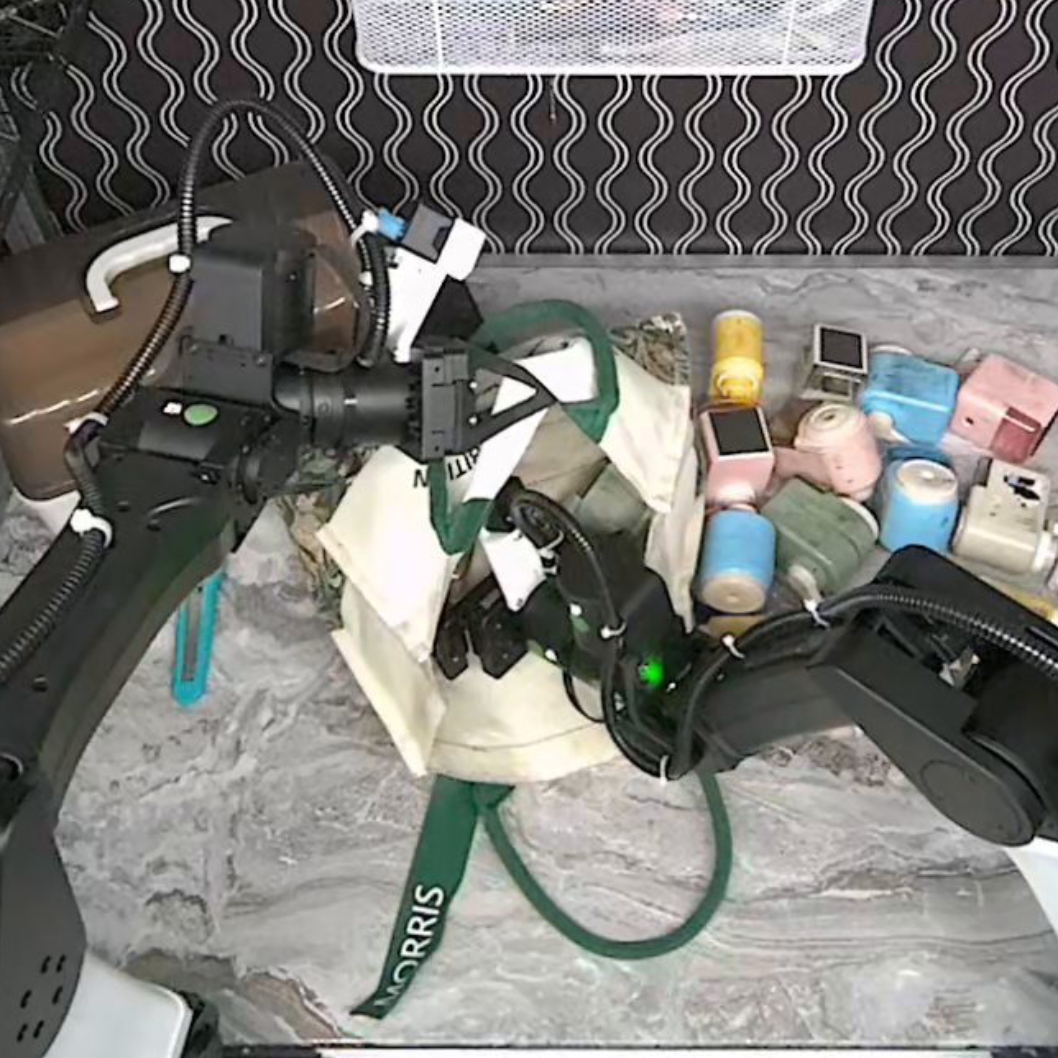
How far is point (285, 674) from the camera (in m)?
0.954
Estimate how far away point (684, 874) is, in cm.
85.6
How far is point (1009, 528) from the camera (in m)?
0.993
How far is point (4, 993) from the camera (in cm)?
43.6
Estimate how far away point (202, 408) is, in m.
0.616
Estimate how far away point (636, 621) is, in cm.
76.9
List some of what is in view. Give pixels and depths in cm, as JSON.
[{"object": "pink box pencil sharpener", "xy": [1002, 404], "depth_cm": 105.5}]
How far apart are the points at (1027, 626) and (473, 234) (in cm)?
36.6
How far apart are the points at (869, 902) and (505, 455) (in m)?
0.415
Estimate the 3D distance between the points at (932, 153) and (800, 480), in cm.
37.7
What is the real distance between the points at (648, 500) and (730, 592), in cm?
18.9
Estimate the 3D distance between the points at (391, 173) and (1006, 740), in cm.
82.2
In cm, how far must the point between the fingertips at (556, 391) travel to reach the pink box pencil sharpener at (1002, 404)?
48.2
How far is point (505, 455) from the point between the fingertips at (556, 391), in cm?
5.1
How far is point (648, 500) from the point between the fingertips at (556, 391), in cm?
9.2
